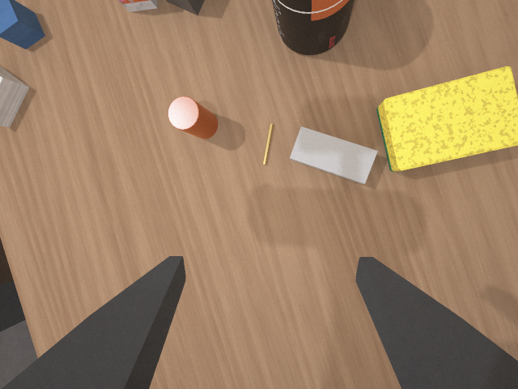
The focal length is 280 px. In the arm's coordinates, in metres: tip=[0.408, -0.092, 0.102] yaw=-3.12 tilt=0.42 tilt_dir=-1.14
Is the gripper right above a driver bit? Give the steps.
Driver bit: at (268, 143)
Spot straight below the gripper: (295, 214)
Offset right in the picture ~ -0.030 m
Offset up in the picture ~ 0.078 m
Picture right, in the arm's axes = (cos(yaw), sin(yaw)) = (cos(-3.12), sin(-3.12)) = (-1.000, -0.022)
Picture up, in the arm's axes = (-sin(yaw), cos(yaw)) = (0.022, -1.000)
Move = offset right * picture right + offset up * picture up = -0.030 * (-1.000, -0.022) + 0.078 * (0.022, -1.000) = (0.032, -0.077) m
Goal = tip + move = (0.408, -0.092) + (0.032, -0.077) = (0.440, -0.169) m
Distance to move = sqrt(0.032**2 + (-0.077)**2) = 0.083 m
Lined up (within 0.02 m)? 0.083 >= 0.02, so no
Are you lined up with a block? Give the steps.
Block: at (333, 155)
Spot straight below the gripper: (295, 214)
Offset right in the picture ~ 0.038 m
Offset up in the picture ~ 0.062 m
Picture right, in the arm's axes = (cos(yaw), sin(yaw)) = (cos(-3.12), sin(-3.12)) = (-1.000, -0.022)
Picture up, in the arm's axes = (-sin(yaw), cos(yaw)) = (0.022, -1.000)
Move = offset right * picture right + offset up * picture up = 0.038 * (-1.000, -0.022) + 0.062 * (0.022, -1.000) = (-0.037, -0.063) m
Goal = tip + move = (0.408, -0.092) + (-0.037, -0.063) = (0.371, -0.155) m
Distance to move = sqrt((-0.037)**2 + (-0.063)**2) = 0.073 m
Lined up (within 0.02 m)? 0.073 >= 0.02, so no
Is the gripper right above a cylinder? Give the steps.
Cylinder: at (192, 117)
Spot straight below the gripper: (295, 214)
Offset right in the picture ~ -0.095 m
Offset up in the picture ~ 0.096 m
Picture right, in the arm's axes = (cos(yaw), sin(yaw)) = (cos(-3.12), sin(-3.12)) = (-1.000, -0.022)
Picture up, in the arm's axes = (-sin(yaw), cos(yaw)) = (0.022, -1.000)
Move = offset right * picture right + offset up * picture up = -0.095 * (-1.000, -0.022) + 0.096 * (0.022, -1.000) = (0.097, -0.094) m
Goal = tip + move = (0.408, -0.092) + (0.097, -0.094) = (0.505, -0.186) m
Distance to move = sqrt(0.097**2 + (-0.094)**2) = 0.135 m
Lined up (within 0.02 m)? 0.135 >= 0.02, so no
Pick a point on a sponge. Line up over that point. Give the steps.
Sponge: at (450, 120)
Spot straight below the gripper: (295, 214)
Offset right in the picture ~ 0.137 m
Offset up in the picture ~ 0.090 m
Picture right, in the arm's axes = (cos(yaw), sin(yaw)) = (cos(-3.12), sin(-3.12)) = (-1.000, -0.022)
Picture up, in the arm's axes = (-sin(yaw), cos(yaw)) = (0.022, -1.000)
Move = offset right * picture right + offset up * picture up = 0.137 * (-1.000, -0.022) + 0.090 * (0.022, -1.000) = (-0.135, -0.093) m
Goal = tip + move = (0.408, -0.092) + (-0.135, -0.093) = (0.273, -0.185) m
Distance to move = sqrt((-0.135)**2 + (-0.093)**2) = 0.164 m
Already lined up (within 0.02 m)? 0.164 >= 0.02, so no
